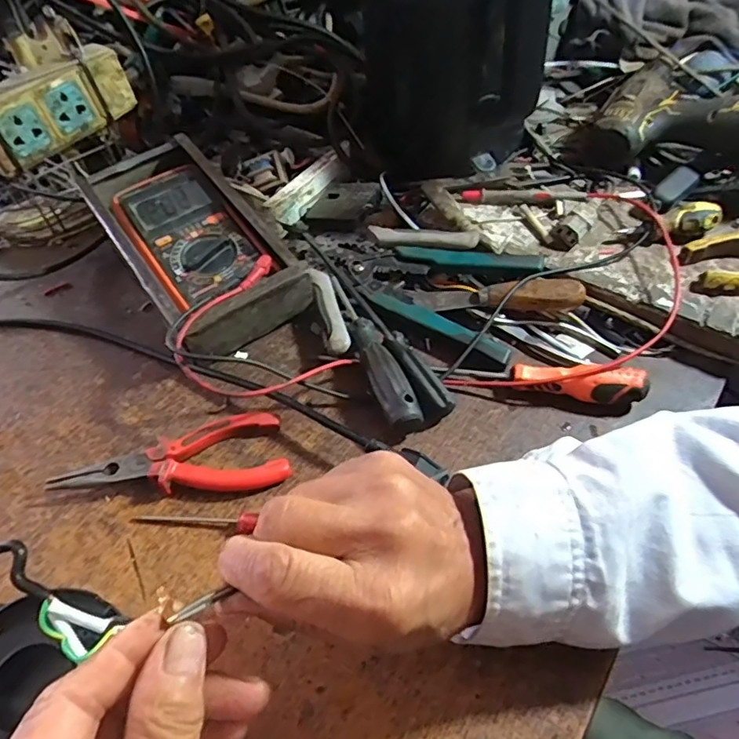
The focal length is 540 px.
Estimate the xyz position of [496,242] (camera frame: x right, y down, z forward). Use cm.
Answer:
(11.2, -11.2, 47.9)

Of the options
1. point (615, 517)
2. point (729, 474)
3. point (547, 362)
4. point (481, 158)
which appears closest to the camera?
point (615, 517)

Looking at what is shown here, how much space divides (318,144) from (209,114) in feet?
0.372

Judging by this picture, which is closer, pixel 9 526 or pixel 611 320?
pixel 9 526

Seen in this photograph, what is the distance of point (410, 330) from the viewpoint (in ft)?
1.430

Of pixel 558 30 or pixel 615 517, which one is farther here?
pixel 558 30

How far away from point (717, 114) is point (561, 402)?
31.3 cm

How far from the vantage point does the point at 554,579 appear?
243 millimetres

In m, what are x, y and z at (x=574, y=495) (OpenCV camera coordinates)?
(0.099, 0.061, 0.262)

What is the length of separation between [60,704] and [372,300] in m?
0.334

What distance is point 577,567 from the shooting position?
24.8cm

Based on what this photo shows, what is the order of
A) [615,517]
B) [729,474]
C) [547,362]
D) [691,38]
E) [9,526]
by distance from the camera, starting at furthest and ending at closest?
[691,38] > [547,362] > [9,526] > [729,474] > [615,517]

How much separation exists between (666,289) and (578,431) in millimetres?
152

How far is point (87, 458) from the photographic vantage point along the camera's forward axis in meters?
0.366

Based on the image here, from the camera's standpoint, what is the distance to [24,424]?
15.12 inches

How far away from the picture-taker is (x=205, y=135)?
553 mm

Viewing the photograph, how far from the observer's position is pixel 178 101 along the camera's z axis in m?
0.566

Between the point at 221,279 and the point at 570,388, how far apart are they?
0.901ft

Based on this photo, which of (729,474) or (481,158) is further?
(481,158)

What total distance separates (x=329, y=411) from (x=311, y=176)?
25.3 centimetres

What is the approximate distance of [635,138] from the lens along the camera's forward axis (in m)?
0.517

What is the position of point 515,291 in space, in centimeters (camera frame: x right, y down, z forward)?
(11.7, -6.3, 43.4)

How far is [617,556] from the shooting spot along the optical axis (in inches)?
9.92
